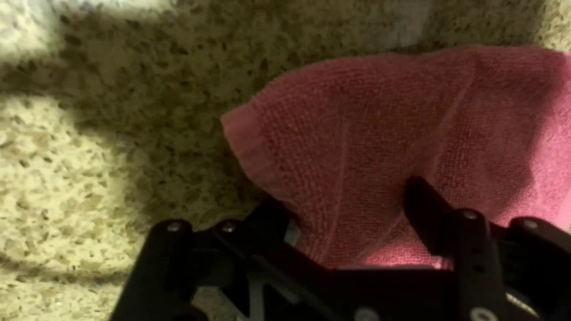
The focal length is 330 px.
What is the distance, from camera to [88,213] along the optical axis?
12.7cm

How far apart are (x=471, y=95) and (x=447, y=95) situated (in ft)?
0.061

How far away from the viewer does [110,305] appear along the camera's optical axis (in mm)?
145

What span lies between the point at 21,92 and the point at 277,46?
88 mm

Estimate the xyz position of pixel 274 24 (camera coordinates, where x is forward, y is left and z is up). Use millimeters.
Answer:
(125, 5, 52)

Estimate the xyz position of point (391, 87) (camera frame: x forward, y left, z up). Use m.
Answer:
(0.129, -0.041, 0.029)

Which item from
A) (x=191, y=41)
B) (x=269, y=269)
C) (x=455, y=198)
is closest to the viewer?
(x=269, y=269)

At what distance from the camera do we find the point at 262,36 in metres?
0.125

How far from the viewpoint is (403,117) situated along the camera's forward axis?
0.137 metres

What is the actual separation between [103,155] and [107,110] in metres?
0.017

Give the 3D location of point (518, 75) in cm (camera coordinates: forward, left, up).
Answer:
(15.4, -10.8, 4.0)

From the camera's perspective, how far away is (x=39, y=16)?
10.0 cm

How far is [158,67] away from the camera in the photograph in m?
0.117

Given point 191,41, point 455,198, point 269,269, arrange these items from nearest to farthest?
point 269,269
point 191,41
point 455,198

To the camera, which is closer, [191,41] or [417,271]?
[417,271]

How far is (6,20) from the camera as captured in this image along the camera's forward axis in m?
0.098

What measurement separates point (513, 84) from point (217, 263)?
6.16 inches

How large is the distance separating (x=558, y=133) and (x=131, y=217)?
215 mm

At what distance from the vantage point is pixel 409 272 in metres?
0.095

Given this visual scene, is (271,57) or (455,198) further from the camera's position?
(455,198)

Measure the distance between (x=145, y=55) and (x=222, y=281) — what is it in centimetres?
8.3

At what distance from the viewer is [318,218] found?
0.415 feet
